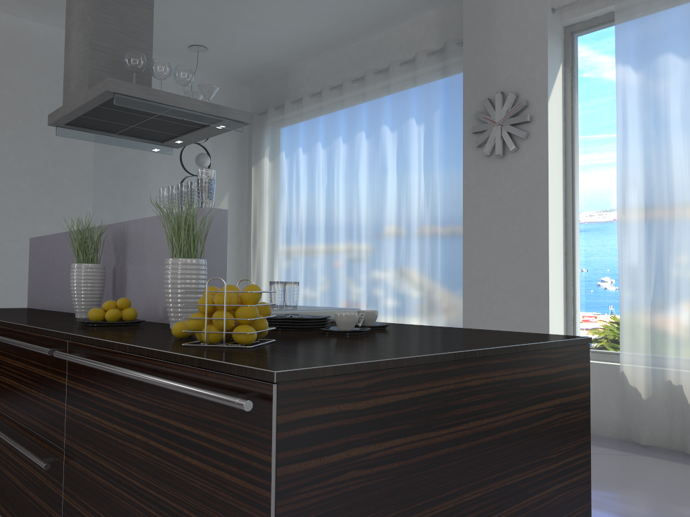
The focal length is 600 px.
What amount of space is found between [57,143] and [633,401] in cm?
489

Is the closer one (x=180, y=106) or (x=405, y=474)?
(x=405, y=474)

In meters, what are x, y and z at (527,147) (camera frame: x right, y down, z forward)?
(1.36, -0.83, 4.45)

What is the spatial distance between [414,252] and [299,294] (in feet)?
5.57

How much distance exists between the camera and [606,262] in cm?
427

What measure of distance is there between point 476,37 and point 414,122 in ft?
2.98

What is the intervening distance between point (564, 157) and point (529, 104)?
479mm

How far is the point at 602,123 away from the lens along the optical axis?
434 centimetres

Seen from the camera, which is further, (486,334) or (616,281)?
(616,281)

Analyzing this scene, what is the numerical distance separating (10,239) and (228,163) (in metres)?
2.92

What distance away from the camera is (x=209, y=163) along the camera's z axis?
6.27m

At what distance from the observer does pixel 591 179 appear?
4377 millimetres

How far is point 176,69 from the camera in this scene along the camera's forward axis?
355cm

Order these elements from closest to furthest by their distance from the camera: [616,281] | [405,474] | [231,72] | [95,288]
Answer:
1. [405,474]
2. [95,288]
3. [616,281]
4. [231,72]

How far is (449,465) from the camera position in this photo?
4.69 feet

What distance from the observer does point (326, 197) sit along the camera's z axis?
6180 mm

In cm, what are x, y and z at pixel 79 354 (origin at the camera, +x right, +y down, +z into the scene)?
(-80, 29, 180)

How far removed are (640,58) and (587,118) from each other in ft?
1.92

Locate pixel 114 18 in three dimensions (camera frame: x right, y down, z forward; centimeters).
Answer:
(-134, -139, 347)

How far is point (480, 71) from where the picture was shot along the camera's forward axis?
4791 millimetres

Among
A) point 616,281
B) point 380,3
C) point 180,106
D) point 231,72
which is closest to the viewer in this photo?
point 180,106

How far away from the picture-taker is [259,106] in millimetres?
7329

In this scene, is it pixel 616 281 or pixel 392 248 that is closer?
pixel 616 281
